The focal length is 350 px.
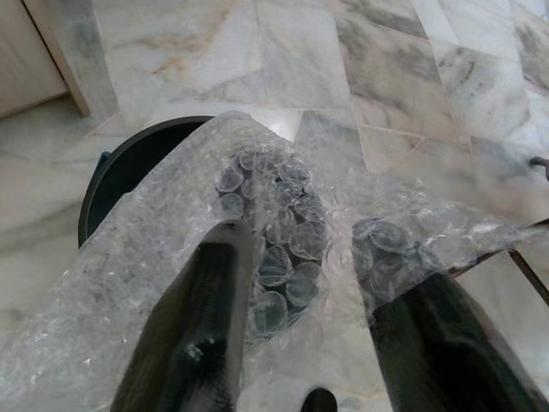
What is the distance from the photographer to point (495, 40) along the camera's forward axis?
1110 mm

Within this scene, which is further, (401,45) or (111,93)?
(401,45)

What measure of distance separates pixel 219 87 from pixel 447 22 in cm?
77.4

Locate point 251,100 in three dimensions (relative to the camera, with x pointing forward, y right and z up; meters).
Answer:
(0.817, -0.056, 0.250)

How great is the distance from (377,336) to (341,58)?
0.96 meters

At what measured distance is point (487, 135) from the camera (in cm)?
99.6

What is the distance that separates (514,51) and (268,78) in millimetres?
865

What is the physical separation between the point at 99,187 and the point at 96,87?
0.41 meters

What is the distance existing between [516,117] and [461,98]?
0.654 feet

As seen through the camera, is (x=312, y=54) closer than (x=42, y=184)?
No

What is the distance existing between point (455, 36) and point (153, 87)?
91.6cm

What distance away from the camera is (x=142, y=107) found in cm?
74.1

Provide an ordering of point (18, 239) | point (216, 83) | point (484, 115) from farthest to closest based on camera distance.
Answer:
point (484, 115) → point (216, 83) → point (18, 239)

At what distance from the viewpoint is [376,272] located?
0.08 m

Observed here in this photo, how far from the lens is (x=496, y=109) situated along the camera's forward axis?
3.389ft

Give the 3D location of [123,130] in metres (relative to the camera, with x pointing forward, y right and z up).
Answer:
(0.715, -0.314, 0.158)

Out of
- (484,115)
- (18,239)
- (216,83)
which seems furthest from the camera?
(484,115)

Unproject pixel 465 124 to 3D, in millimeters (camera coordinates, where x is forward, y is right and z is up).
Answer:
(983, 540, 237)

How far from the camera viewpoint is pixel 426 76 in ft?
3.25

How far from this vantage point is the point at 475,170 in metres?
0.95

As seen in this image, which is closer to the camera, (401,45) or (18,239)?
(18,239)

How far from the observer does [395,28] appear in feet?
3.29

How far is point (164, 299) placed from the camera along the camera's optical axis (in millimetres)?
68
